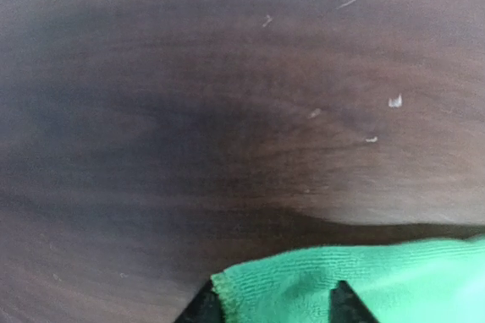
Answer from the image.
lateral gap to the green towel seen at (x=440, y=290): 7.9 cm to the right.
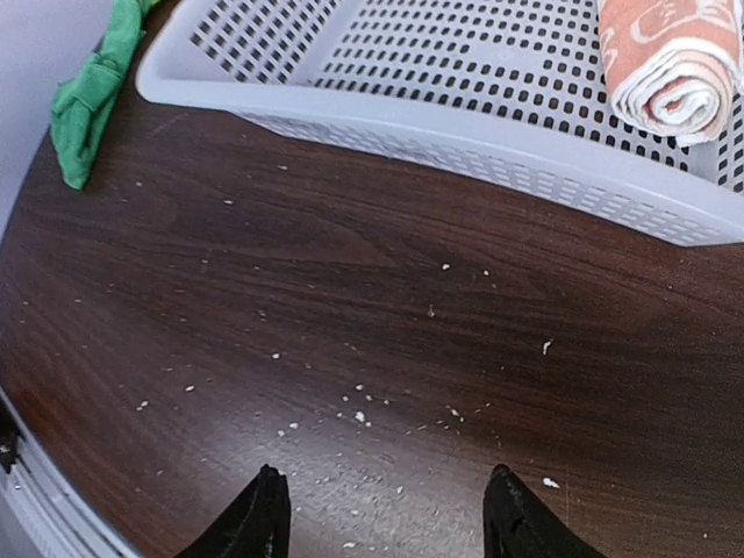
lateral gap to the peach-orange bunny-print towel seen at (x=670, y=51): 13.6 cm to the right.
